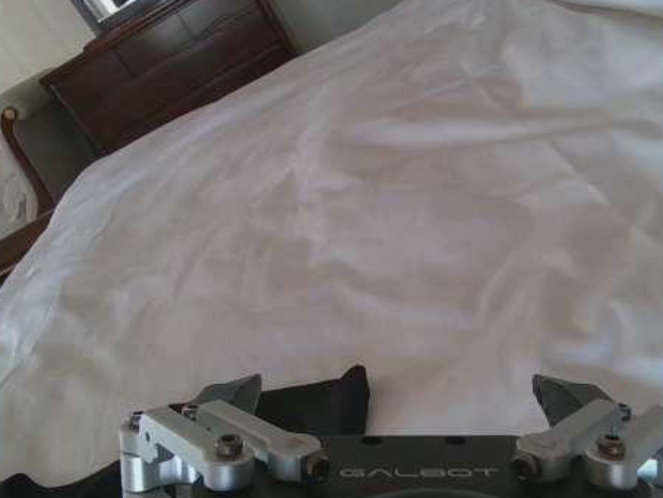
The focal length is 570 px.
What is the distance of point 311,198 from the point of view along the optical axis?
26.29 inches

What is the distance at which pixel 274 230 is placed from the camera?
65.2cm

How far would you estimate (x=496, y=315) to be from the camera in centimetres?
38.8

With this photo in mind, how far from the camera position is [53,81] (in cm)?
291.3

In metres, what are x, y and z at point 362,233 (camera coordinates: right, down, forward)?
(0.030, -0.015, 0.557)

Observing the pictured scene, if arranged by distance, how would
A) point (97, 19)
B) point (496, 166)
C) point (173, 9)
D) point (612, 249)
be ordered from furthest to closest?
point (97, 19), point (173, 9), point (496, 166), point (612, 249)

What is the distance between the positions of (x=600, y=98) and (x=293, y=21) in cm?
301.9

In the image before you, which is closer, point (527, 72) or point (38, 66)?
point (527, 72)

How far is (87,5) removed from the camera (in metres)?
3.160

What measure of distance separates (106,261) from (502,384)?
0.690m

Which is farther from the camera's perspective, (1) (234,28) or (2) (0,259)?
(1) (234,28)

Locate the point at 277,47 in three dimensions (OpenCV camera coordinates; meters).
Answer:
(-0.267, -1.003, 2.889)

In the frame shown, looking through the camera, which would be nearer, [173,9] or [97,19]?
[173,9]

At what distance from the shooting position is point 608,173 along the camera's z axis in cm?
44.1

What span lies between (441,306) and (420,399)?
95 millimetres

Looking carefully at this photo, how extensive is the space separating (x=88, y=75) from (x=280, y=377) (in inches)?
112.99

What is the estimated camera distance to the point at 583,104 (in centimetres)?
53.6

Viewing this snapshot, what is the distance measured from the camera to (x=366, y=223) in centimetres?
56.8

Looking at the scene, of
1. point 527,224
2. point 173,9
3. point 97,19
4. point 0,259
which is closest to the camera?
point 527,224

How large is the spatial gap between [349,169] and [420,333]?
299mm

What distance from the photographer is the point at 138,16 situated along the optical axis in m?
2.812

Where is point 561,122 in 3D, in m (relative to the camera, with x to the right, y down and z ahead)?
(0.220, -0.121, 0.536)

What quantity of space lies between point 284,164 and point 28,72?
315.2 cm
